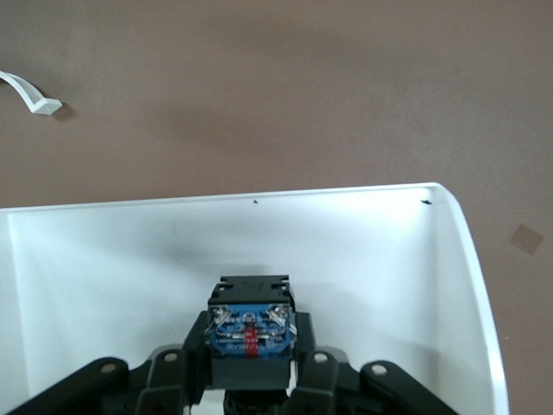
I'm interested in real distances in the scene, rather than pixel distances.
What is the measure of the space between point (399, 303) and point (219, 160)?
27.5 cm

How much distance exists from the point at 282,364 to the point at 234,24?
14.84 inches

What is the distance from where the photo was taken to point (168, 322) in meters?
0.207

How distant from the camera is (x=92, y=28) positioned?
1.328 feet

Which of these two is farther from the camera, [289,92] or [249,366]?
[289,92]

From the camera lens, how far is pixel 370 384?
103 millimetres

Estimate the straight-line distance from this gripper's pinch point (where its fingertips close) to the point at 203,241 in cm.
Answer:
6.3

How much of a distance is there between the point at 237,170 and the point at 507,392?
41.1 centimetres

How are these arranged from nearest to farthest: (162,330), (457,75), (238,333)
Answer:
(238,333) → (162,330) → (457,75)

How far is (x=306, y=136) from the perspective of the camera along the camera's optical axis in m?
0.387

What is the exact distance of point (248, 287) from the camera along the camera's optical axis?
0.145 meters

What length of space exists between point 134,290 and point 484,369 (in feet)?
0.624

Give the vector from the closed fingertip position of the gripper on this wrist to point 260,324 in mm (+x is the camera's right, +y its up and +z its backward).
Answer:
(4, 14, 32)

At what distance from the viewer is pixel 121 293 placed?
209 mm

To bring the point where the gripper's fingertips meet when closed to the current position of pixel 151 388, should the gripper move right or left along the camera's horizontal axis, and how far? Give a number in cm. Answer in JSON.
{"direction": "left", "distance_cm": 2.7}

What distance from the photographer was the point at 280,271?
0.653 feet

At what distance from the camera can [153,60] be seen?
1.310 feet

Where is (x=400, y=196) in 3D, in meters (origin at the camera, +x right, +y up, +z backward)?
(0.066, 0.007, -0.180)

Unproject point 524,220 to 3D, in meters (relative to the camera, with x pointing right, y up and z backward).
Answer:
(0.273, -0.013, -0.368)

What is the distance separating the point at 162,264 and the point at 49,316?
85 millimetres

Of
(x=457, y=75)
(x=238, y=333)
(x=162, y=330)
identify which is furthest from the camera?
(x=457, y=75)

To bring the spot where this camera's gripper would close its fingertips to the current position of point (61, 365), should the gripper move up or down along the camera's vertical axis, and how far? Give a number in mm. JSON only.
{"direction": "down", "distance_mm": 42}

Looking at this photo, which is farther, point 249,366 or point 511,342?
point 511,342

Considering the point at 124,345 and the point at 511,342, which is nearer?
the point at 124,345

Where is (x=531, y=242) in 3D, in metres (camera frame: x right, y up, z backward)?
(0.282, -0.037, -0.369)

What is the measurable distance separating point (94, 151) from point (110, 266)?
0.270 meters

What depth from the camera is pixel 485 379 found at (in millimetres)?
138
